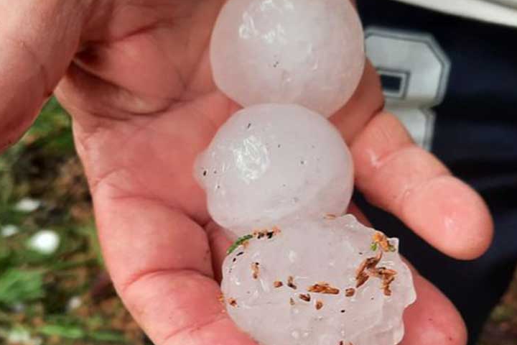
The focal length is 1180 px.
Prompt: Depth of the ice chunk located at (321, 294) from the viewer? Use millimetres. Roughly is fine.
Response: 311 mm

Prompt: Which has the larger depth value, the spot at (185, 44) or the spot at (275, 277)?
Response: The spot at (185, 44)

Prompt: Depth estimate for the spot at (480, 16), please. Use millimetres. Roughly is fine.
Response: 376 mm

Prompt: how far apart the spot at (247, 195) and the ice chunk located at (321, 294)
Use millimetres. Roughly is fine.
Response: 38 mm

